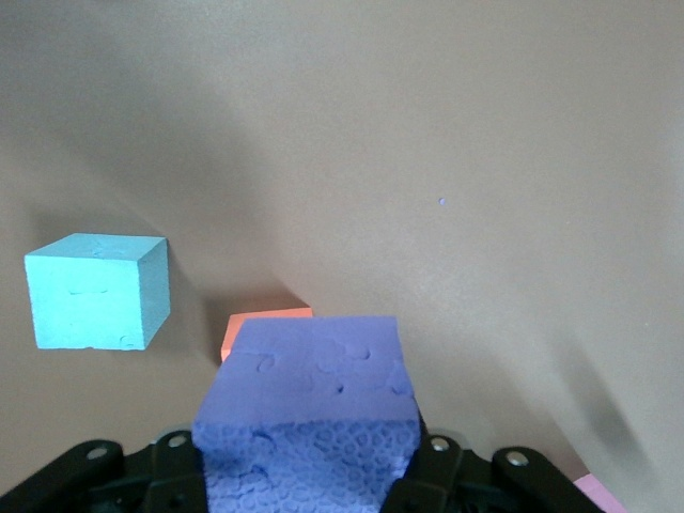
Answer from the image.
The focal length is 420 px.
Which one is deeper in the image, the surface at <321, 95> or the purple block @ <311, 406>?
surface at <321, 95>
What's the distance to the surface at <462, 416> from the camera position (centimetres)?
37.2
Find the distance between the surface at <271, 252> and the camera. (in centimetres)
30.9
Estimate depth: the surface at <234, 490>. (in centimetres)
11.4
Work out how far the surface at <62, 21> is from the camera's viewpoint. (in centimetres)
25.2
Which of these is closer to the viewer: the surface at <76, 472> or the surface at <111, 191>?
surface at <76, 472>
